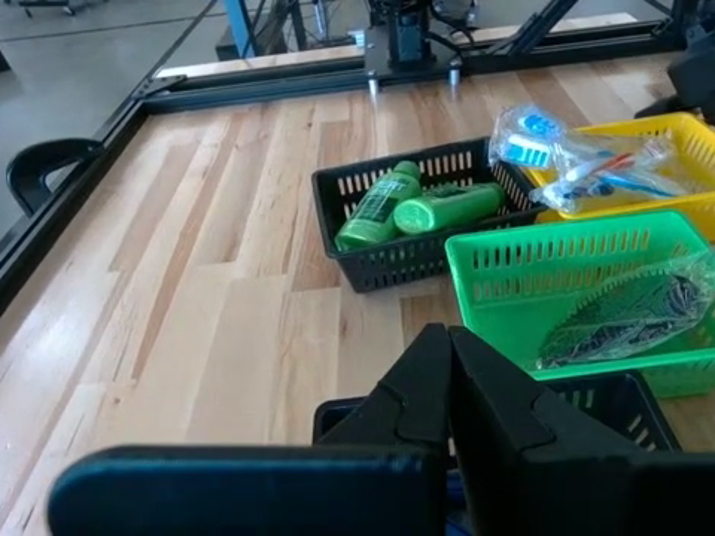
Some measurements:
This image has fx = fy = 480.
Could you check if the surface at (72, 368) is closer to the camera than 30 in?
Yep.
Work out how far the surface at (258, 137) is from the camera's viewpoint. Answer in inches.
Roughly 23.3 in.
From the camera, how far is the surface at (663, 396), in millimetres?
Roughly 260 mm.
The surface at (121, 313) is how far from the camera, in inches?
Roughly 15.5 in.
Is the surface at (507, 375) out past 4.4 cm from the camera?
Yep.
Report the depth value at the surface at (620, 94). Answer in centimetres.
Roughly 54.2 cm.
